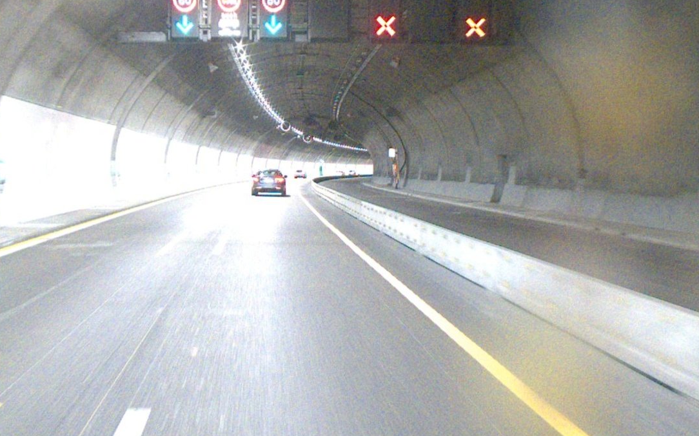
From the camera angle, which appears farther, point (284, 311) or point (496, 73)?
point (496, 73)

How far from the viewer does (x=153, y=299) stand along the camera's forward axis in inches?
469

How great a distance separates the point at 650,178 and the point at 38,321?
21714mm

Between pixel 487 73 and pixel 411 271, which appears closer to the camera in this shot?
pixel 411 271

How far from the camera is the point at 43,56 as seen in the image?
25714mm

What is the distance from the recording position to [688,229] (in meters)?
25.1

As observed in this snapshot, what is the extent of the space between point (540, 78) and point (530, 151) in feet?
18.6

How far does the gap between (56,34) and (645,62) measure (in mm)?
15046

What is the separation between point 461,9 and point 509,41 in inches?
71.3

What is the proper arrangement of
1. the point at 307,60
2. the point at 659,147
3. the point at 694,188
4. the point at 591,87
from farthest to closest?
the point at 307,60 → the point at 591,87 → the point at 659,147 → the point at 694,188

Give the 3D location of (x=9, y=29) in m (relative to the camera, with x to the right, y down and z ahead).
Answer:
(-7.30, -3.84, 21.80)

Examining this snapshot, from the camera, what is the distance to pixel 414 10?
3136 cm

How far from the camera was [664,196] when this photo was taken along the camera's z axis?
27.3m

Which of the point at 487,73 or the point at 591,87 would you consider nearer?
the point at 591,87

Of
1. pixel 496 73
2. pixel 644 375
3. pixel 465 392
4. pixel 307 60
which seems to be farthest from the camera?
pixel 307 60

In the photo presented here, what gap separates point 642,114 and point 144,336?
22.1 meters

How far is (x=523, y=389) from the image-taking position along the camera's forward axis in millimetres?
7338

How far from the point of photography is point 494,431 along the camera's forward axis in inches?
248

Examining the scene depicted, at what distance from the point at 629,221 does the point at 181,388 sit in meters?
23.2

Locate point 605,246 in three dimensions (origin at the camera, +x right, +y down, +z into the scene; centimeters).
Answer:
(504, 53, 2101)

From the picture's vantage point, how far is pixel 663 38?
25.4m

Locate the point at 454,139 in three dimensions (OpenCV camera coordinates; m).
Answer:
(5.77, -4.17, 58.08)

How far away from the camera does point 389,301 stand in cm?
1208
